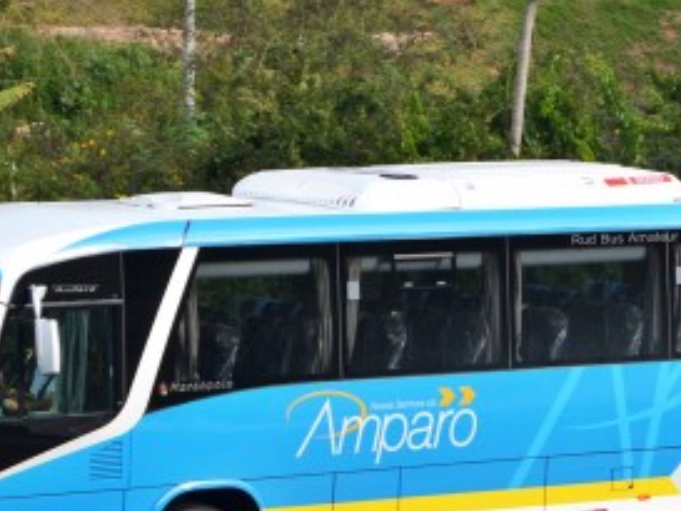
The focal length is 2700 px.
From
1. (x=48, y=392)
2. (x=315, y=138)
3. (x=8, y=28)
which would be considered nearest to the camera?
(x=48, y=392)

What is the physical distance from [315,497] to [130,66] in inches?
1686

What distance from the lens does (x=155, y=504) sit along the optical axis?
1672 cm

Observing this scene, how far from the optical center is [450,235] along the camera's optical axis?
1786 cm

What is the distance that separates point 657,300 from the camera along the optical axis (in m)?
18.6

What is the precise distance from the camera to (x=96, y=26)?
6567cm

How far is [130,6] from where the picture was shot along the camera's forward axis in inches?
2660

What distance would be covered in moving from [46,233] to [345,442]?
2381mm

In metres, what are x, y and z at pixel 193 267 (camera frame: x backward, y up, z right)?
(-16.95, -0.08, -0.92)

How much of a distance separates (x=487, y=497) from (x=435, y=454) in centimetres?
50

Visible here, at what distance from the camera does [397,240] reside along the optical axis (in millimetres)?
17696

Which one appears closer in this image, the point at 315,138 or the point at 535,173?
the point at 535,173

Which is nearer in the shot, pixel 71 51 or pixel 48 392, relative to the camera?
pixel 48 392

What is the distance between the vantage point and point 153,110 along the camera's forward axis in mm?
39294

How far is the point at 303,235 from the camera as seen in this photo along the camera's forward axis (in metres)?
17.3

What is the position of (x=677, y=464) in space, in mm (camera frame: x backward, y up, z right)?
(-18576, -1448, 2325)

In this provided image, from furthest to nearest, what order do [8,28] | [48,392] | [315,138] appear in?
[8,28], [315,138], [48,392]

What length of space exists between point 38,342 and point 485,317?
340 cm

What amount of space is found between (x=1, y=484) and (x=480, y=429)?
337cm

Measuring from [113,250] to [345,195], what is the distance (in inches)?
71.8

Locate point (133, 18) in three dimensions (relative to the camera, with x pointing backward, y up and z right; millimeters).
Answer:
(-66686, 5808, -5065)

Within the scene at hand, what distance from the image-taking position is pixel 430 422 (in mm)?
17676
